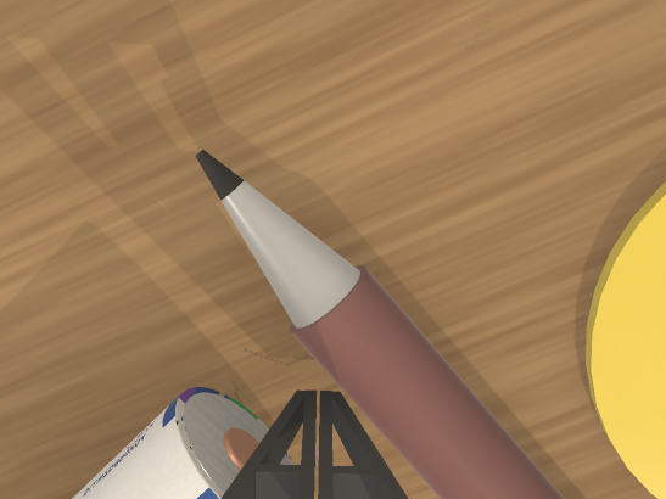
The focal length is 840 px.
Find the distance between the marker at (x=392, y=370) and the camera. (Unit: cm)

Approx. 14.8 cm.

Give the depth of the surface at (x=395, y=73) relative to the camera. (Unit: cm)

Approx. 15.1 cm.

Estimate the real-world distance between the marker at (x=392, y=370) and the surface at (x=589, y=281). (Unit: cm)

Approx. 4.3 cm.

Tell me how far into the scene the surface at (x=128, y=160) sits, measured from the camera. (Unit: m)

Approx. 0.156 m.

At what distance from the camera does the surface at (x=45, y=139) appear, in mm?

Approx. 156 mm.

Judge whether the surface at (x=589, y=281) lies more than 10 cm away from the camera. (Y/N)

Y.

